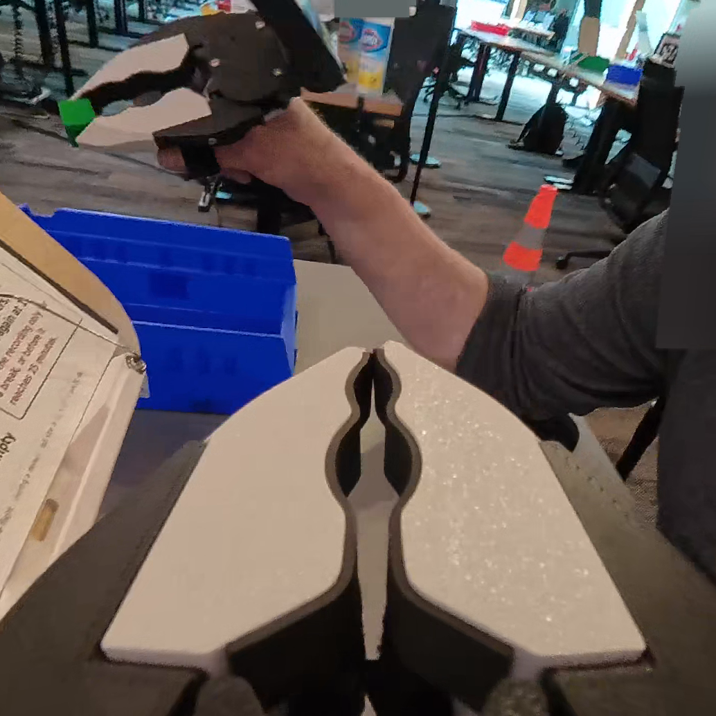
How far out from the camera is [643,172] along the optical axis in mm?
2658

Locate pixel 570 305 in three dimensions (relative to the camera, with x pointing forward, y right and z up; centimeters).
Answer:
(47.0, 18.1, 4.2)

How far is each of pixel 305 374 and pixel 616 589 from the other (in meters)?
0.068

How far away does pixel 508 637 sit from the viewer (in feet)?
0.202

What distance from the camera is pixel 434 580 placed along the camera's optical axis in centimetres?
6.9

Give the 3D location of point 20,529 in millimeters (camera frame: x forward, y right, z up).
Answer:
(206, -125, -64)

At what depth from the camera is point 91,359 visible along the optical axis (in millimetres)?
292

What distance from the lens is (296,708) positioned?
1.046ft

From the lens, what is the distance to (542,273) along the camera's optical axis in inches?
116.07

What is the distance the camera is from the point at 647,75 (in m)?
2.800

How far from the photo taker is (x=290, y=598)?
0.067 meters

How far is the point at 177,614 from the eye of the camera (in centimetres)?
6.5

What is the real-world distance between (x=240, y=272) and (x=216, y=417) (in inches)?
7.89

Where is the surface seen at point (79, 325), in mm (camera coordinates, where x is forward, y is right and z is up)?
(300, -146, 15)
